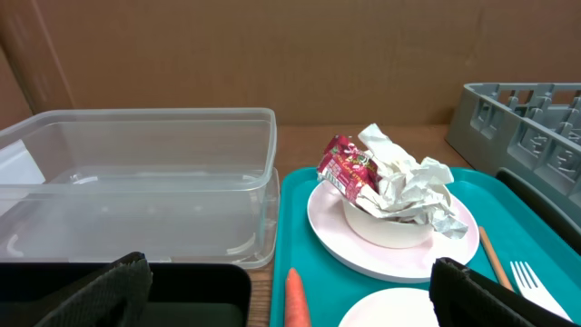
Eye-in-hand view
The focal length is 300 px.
What distance is there between the surface at (x=292, y=251) and the surface at (x=528, y=233)? In cm, please. Tell me briefly. Answer: My estimate is 27.0cm.
Along the viewing direction, how far away is the surface at (x=83, y=110)? In cm, please. Tell me briefly. Answer: 39.8cm, roughly.
Straight-line distance, the surface at (x=294, y=312) to the surface at (x=212, y=235)? In cm, please. Tell me briefly. Answer: Estimated: 11.2cm.
Tell me the distance from the viewpoint to the surface at (x=251, y=85). In cm, please. Tell me briefly. Answer: Somewhere near 57.7cm.
Please report the distance between the lens and the surface at (x=294, y=312). In cm, please. Tell me briefly. Answer: Roughly 23.4cm.
Which is farther out, the surface at (x=528, y=233) or the surface at (x=533, y=304)? Tell me briefly. Answer: My answer is the surface at (x=528, y=233).
So how far away from us is the surface at (x=292, y=251) in this picture? In cm, please. Tell me briefly. Answer: The depth is 31.4cm.
Quick one: depth of the surface at (x=212, y=235)? In cm, please. Tell me briefly. Answer: It's about 29.7cm away.
